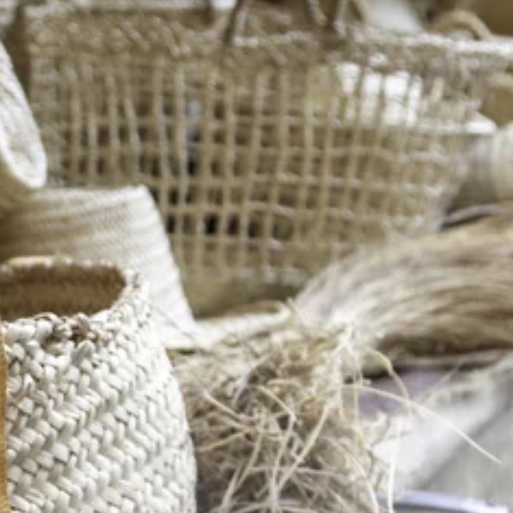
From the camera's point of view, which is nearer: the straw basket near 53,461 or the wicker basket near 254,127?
straw basket
